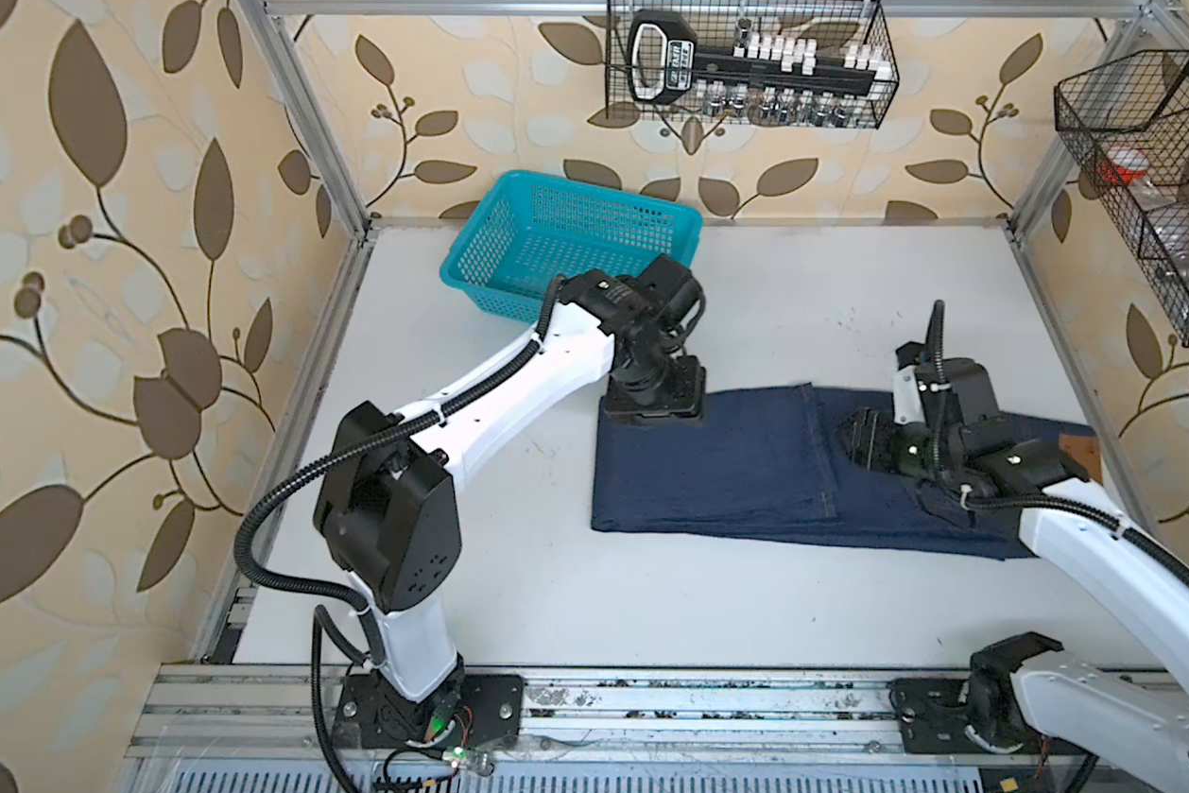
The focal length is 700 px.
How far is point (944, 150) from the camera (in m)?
1.14
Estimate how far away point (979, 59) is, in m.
1.02
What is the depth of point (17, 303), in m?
0.60
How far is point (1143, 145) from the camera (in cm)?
89.5
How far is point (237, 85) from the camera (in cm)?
92.8
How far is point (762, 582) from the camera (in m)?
0.86
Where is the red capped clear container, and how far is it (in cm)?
(1126, 164), 82.5 cm
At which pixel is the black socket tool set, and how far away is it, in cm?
(749, 76), 86.0 cm
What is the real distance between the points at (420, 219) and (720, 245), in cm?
54.5
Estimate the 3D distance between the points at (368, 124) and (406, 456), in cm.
77.8
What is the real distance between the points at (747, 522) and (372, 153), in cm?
82.9
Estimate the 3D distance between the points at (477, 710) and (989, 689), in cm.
52.1
